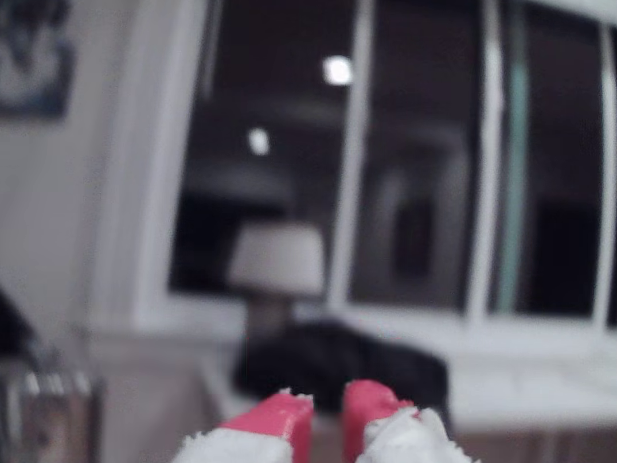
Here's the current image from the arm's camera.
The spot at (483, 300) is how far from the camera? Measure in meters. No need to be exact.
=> The spot at (483, 300) sits about 1.91 m away.
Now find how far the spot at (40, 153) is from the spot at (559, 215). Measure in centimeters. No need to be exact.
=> Around 144 cm, point to point.
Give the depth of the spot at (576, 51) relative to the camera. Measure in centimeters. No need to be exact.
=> Estimated at 198 cm.
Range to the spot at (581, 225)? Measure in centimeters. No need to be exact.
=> 197 cm.
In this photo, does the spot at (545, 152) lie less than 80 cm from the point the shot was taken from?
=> no
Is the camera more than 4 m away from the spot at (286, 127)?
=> no
